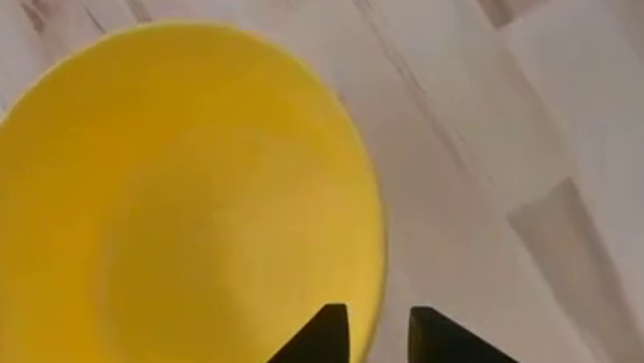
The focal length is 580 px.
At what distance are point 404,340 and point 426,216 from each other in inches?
2.22

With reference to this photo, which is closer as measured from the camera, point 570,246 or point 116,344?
point 116,344

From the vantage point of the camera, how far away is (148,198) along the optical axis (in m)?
0.173

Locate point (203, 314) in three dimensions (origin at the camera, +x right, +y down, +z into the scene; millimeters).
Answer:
(-35, 39, 167)

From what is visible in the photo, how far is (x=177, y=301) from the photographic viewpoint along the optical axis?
16.9 cm

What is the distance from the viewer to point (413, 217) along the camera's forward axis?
25.7 cm

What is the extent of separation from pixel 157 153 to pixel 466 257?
144 mm

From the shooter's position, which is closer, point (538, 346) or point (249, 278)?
point (249, 278)

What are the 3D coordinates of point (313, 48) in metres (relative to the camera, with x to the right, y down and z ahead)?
(-0.004, -0.060, 0.271)

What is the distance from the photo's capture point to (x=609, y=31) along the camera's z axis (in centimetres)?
25.5

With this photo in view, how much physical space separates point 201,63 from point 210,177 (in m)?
0.033

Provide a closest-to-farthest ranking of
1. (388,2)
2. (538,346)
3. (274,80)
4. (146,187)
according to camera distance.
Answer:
(274,80)
(146,187)
(538,346)
(388,2)

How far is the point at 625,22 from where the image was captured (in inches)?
10.01

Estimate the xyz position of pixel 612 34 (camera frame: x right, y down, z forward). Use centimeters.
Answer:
(12.6, -6.3, 25.4)

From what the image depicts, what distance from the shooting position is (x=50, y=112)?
0.533ft

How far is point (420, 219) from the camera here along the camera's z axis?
0.841 feet

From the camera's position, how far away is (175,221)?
172 millimetres

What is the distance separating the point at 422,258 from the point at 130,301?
0.132m

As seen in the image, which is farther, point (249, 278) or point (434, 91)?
point (434, 91)

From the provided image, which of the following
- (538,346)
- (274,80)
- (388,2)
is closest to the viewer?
(274,80)

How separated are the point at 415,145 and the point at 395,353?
0.307 ft

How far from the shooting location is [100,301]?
17.1cm
